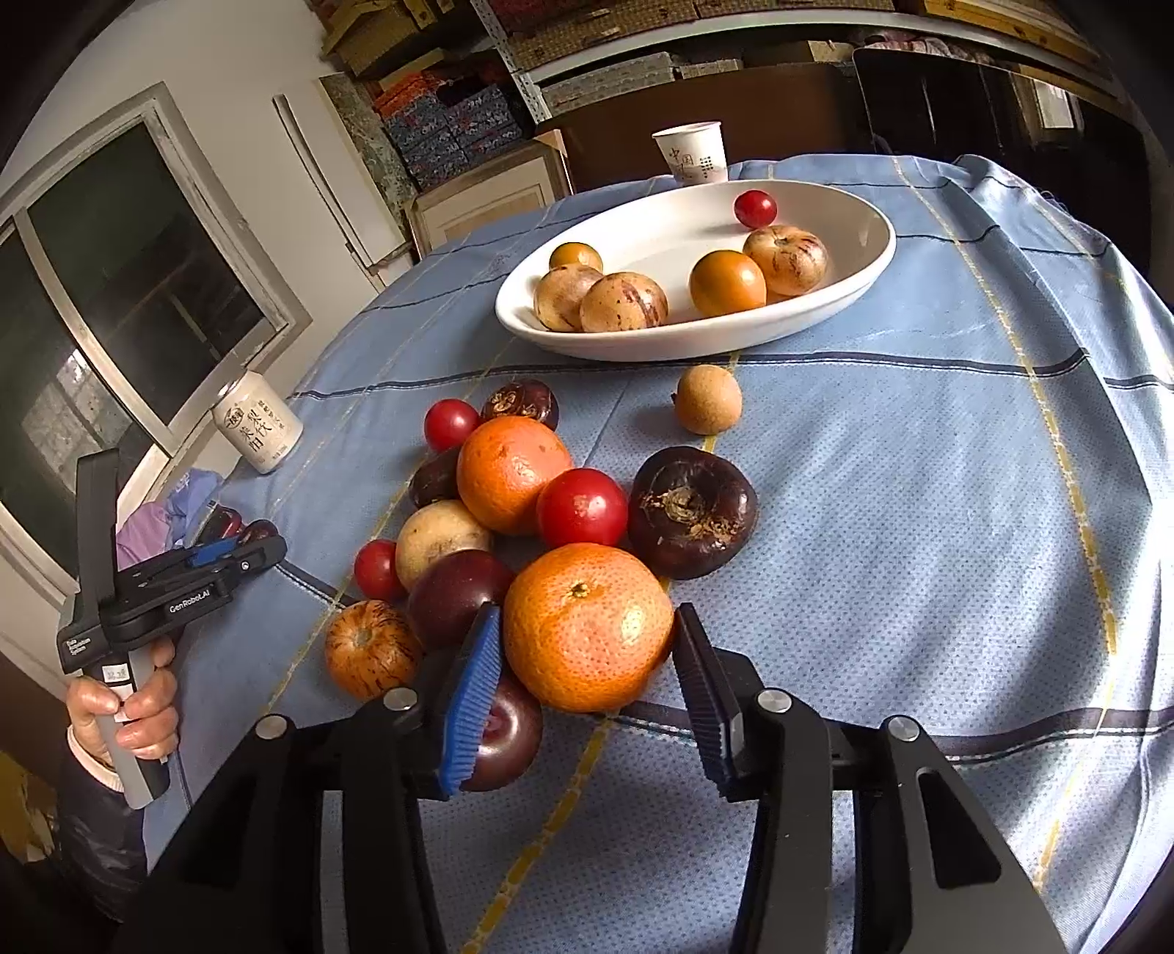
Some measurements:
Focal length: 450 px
Please check if the tangerine at (588,614)'s width goes beyond 2 centimetres.
yes
Would you mind estimating how wide the dark wrinkled fruit at (695,508) is (centimetres)? Round it. Say it as you would aloud.
four centimetres
Next, the distance between the tangerine at (588,614) and the dark wrinkled fruit at (695,508). Use centimetres. Round it. Say it as you would aloud.
five centimetres
